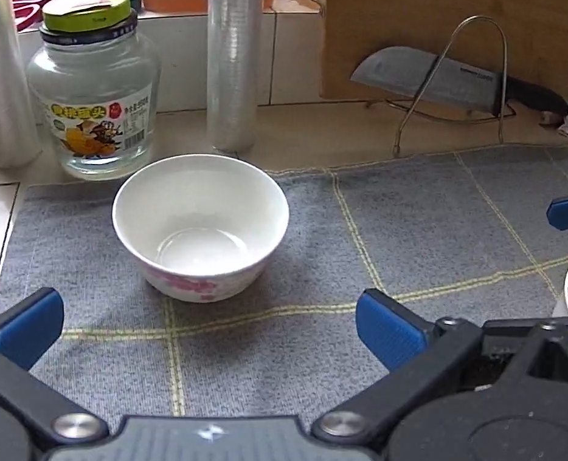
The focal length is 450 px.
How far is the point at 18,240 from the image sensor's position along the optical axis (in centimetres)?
30.2

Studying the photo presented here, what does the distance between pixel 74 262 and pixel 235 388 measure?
0.144m

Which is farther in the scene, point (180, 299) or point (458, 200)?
point (458, 200)

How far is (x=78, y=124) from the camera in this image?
319 millimetres

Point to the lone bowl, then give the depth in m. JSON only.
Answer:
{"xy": [200, 225], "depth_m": 0.324}

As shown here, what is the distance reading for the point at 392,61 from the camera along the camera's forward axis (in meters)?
0.388

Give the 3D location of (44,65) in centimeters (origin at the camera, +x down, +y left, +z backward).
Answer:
(-12.8, 18.5, -30.1)

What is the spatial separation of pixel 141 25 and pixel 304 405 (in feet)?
1.171

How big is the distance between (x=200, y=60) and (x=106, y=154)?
0.149 m

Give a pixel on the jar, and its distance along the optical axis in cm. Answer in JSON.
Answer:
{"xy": [92, 93], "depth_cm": 31.1}

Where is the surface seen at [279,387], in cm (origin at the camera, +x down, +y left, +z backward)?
(9.1, 0.1, -25.3)

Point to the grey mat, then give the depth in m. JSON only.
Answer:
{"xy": [429, 227], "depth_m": 0.365}

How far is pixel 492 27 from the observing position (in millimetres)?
408

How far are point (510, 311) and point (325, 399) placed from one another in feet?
0.531

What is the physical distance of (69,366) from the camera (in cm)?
23.8

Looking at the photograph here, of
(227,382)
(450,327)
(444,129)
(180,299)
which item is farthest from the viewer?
(444,129)

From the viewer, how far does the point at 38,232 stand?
12.21 inches

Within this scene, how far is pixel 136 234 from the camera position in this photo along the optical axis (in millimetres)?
280

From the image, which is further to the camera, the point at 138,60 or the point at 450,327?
the point at 138,60

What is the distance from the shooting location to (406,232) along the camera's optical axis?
360 millimetres
